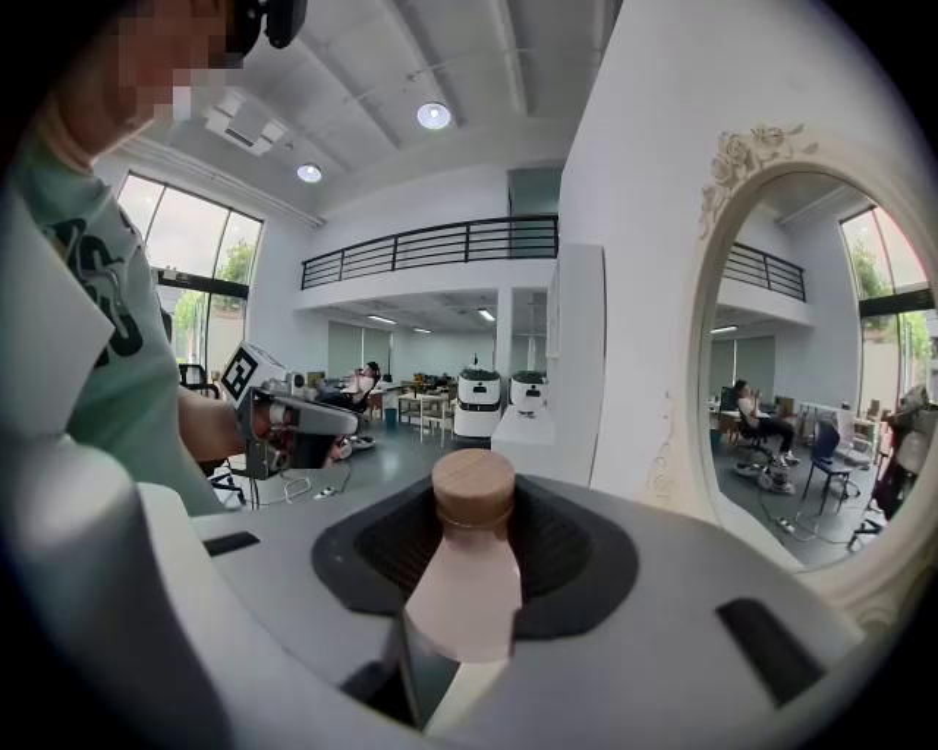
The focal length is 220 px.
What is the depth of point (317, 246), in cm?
495.5
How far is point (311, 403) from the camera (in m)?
0.208
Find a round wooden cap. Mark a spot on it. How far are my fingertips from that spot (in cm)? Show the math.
Where the fingertips would meet: at (458, 473), depth ≈ 10.7 cm
Round wooden cap: at (475, 488), depth ≈ 7.0 cm
Ahead = object depth - fingertip depth = 7.0 - 10.7 = -3.7 cm
Right of the fingertips ≈ 0.8 cm
Down from the fingertips ≈ -1.2 cm
Total distance = √(ahead² + right² + down²) = √((-3.7)² + 0.8² + (-1.2)²) = 4.0 cm
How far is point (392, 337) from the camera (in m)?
6.955
